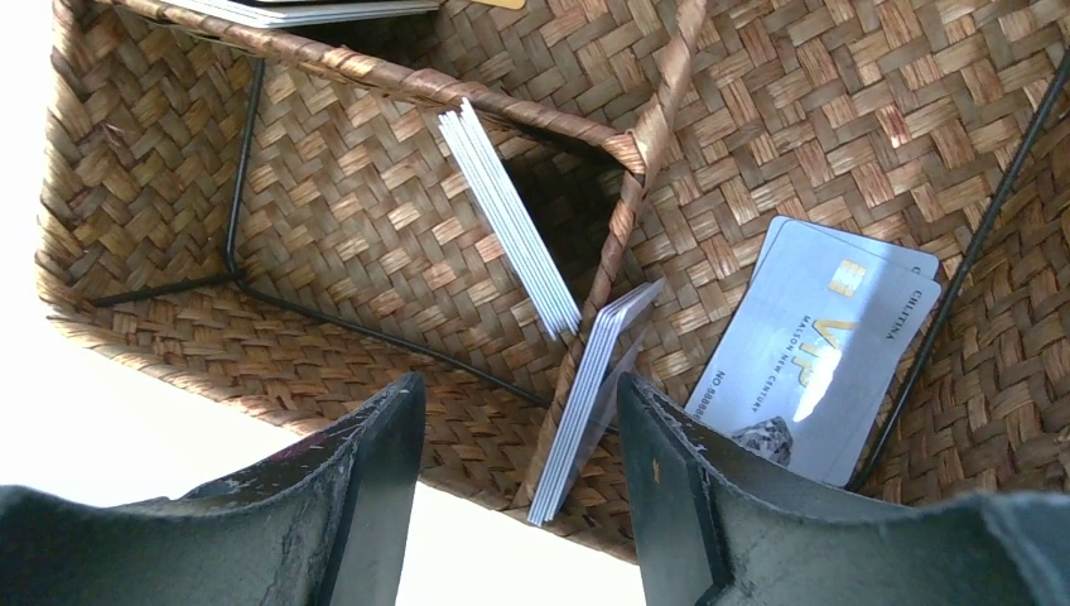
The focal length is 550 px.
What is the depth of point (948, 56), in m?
0.165
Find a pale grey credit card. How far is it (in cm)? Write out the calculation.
Location: (834, 308)
Edge pixels: (737, 313), (886, 387)
Span in the image = sqrt((886 - 737)^2 + (387 - 313)^2) = 166 px
Real span ≈ 5.3 cm
Distance = focal length * real span / span in the image = 550 * 5.3 / 166 = 17.6 cm
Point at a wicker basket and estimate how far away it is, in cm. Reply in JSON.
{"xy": [834, 112], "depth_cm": 17.3}
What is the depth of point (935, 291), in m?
0.171
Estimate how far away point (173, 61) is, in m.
0.168
